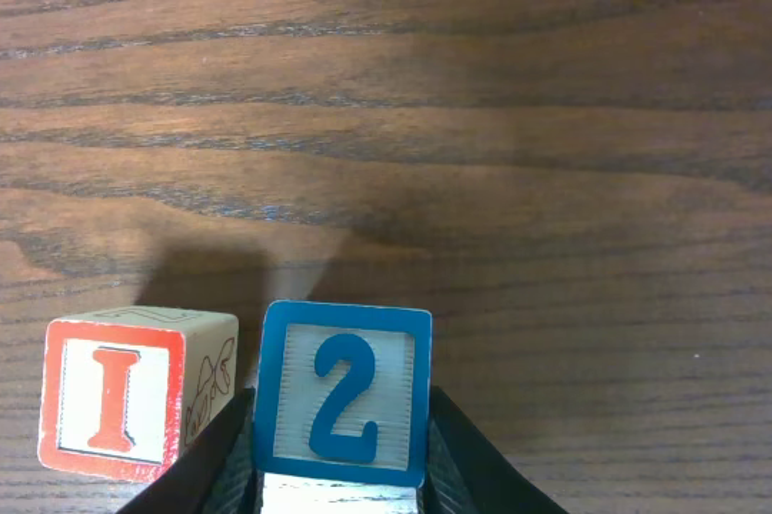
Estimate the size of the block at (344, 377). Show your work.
Real span ≈ 2.9 cm
Opposite edges: (337, 478), (349, 306)
Apparent span = √((349 − 337)² + (478 − 306)²) = 172 px
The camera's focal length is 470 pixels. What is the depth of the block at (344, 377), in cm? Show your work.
Depth = focal length × real span ÷ apparent span = 470 × 2.9 ÷ 172 = 7.9 cm
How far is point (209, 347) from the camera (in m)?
0.098
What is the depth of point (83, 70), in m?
0.125
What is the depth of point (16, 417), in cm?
12.5
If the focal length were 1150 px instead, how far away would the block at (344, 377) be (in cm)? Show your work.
Depth = focal length × real span ÷ apparent span = 1150 × 2.9 ÷ 172 = 19.4 cm
